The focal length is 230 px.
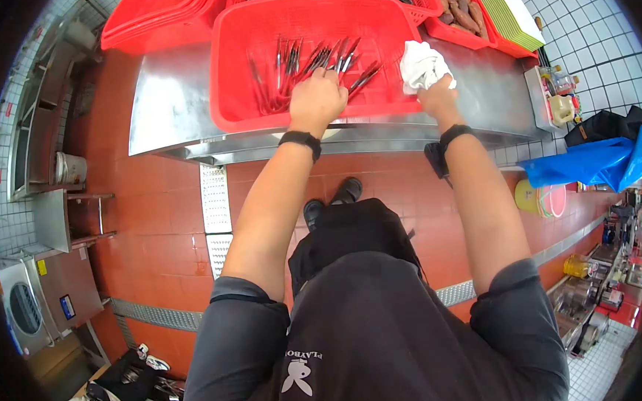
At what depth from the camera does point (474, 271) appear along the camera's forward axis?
228 millimetres

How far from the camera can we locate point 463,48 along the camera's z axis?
0.60 metres

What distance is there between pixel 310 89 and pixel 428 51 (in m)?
0.30

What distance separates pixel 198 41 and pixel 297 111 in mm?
503

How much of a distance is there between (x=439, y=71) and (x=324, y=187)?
3.653 ft

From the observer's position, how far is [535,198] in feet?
4.37

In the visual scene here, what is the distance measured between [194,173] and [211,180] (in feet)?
0.51

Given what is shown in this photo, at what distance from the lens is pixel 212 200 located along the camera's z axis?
1.36m

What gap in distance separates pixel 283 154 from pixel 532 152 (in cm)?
141.5

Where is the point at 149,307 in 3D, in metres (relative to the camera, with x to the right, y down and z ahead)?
(-1.511, 0.930, 1.391)

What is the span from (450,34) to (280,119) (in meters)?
0.65

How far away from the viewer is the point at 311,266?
0.54 meters

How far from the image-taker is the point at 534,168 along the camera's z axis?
85.7 centimetres

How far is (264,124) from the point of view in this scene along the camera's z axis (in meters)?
0.44

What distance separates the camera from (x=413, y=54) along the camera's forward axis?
0.40m

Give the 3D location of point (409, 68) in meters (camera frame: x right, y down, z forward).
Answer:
(0.197, -0.302, 0.425)

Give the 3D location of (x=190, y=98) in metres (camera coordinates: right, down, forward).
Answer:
(-0.394, -0.302, 0.547)

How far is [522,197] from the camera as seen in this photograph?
150.4cm
